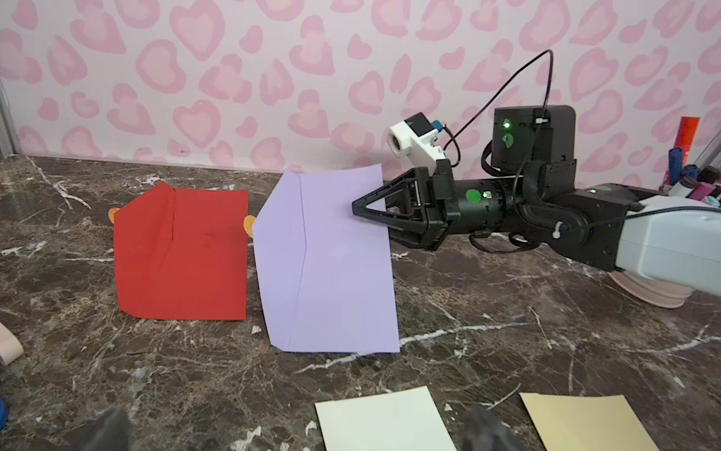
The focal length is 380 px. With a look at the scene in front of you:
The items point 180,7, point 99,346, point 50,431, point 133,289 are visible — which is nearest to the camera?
point 50,431

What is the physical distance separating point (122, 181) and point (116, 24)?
19.6 cm

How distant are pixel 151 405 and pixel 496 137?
1.306ft

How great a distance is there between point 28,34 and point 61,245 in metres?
0.279

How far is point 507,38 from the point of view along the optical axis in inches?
23.41

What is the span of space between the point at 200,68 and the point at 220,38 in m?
0.050

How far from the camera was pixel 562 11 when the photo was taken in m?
0.590

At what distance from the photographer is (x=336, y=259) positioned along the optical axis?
41.0 cm

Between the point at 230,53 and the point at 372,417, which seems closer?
the point at 372,417

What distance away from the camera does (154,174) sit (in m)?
0.514

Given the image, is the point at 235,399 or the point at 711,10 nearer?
the point at 235,399

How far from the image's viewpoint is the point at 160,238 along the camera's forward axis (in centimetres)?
41.8

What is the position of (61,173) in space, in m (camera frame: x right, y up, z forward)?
(-0.422, 0.068, 0.469)

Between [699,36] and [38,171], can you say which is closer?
[38,171]

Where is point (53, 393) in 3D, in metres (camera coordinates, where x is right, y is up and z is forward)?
(-0.252, -0.130, 0.277)

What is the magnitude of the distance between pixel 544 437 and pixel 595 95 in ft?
1.735

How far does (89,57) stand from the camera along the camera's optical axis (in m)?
0.460

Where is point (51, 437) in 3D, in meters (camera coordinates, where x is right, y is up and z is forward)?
(-0.233, -0.151, 0.256)

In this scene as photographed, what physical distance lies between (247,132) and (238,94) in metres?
0.058

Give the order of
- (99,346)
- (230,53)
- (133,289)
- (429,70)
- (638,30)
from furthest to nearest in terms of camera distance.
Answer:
(638,30) > (429,70) > (230,53) > (133,289) > (99,346)

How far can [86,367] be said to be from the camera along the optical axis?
11.78 inches

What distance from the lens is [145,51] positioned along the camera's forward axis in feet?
1.558

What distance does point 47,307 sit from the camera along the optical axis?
0.326 m
